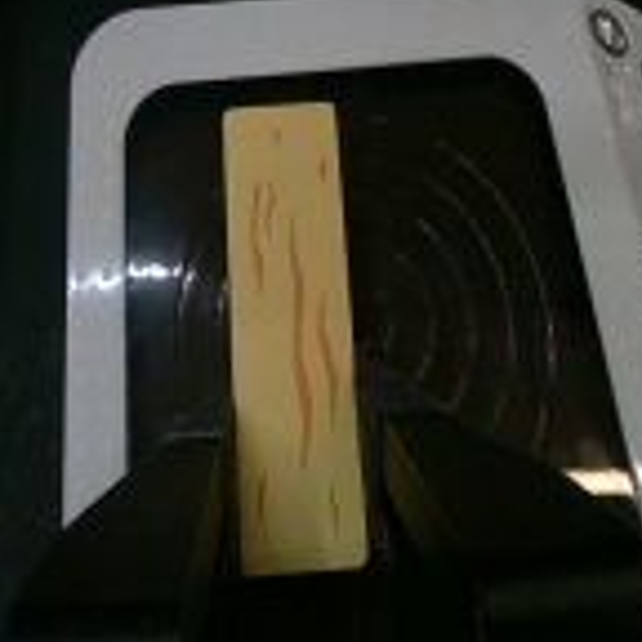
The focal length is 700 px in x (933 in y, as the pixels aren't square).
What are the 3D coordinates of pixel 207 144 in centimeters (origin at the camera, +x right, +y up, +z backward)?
(-3.0, 3.5, -18.2)

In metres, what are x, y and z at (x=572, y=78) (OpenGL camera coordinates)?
(0.067, 0.049, -0.189)

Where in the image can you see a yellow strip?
(292,323)

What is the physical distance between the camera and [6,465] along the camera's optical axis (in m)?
0.18

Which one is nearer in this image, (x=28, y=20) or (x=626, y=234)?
(x=626, y=234)

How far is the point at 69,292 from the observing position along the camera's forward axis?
0.542 ft

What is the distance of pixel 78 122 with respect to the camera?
180mm

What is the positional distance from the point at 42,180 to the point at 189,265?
67 mm

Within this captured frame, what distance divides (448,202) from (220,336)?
63 millimetres

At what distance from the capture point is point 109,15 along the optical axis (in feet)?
0.74

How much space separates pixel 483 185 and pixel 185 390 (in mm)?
85

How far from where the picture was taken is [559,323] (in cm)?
16.9

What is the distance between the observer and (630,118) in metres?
0.19

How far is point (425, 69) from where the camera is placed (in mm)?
191

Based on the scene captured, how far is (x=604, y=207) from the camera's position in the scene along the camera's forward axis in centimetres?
17.8

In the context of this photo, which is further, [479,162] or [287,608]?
[479,162]

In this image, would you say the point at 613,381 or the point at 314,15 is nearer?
the point at 613,381

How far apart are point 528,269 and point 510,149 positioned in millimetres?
27
